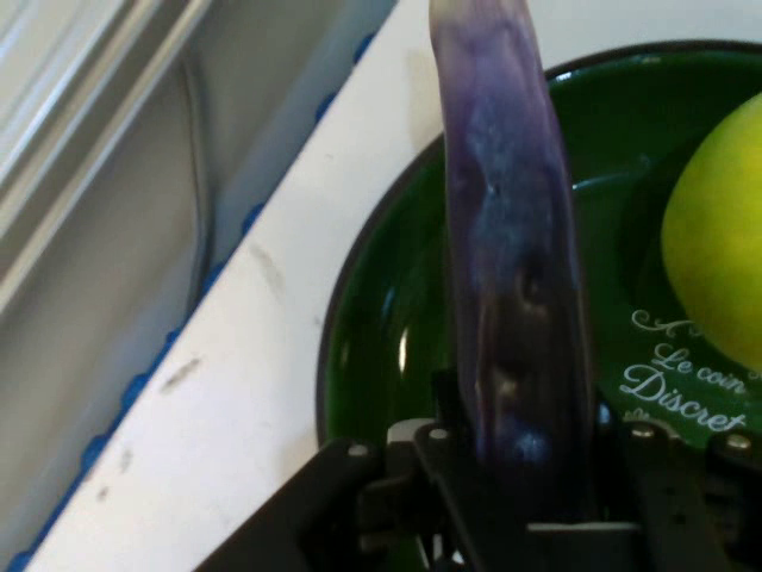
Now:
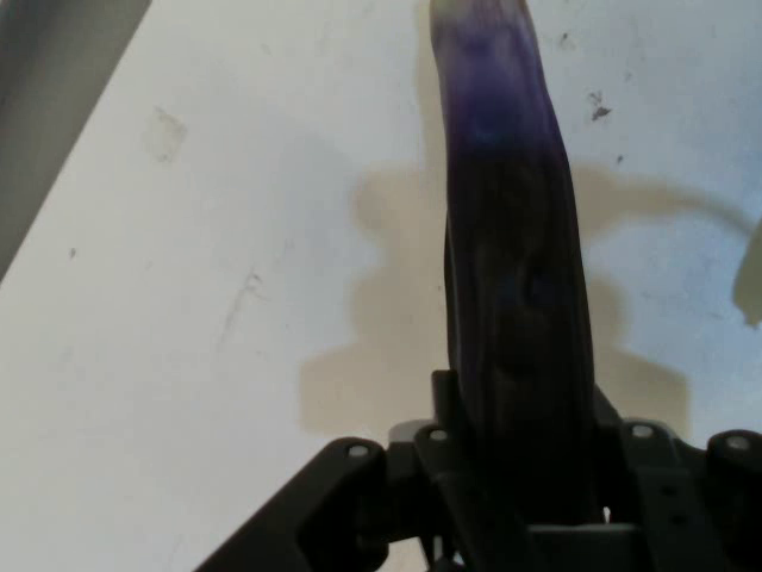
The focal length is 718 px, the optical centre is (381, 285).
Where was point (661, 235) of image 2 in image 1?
out of view
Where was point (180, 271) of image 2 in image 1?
out of view
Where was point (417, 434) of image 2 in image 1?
on the gripper
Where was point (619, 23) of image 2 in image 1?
out of view
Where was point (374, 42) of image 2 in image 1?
out of view
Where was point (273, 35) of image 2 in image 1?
out of view
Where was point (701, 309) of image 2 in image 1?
out of view
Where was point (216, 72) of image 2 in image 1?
out of view
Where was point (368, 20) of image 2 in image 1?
out of view
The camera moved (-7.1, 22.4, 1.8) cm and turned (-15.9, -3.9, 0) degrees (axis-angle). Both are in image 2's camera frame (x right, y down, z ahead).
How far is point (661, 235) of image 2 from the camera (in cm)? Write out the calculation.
In image 1: out of view, so can't triangulate
Estimated depth ≈ 25.4 cm
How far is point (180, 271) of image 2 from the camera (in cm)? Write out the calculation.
In image 1: out of view, so can't triangulate
Estimated depth ≈ 31.5 cm
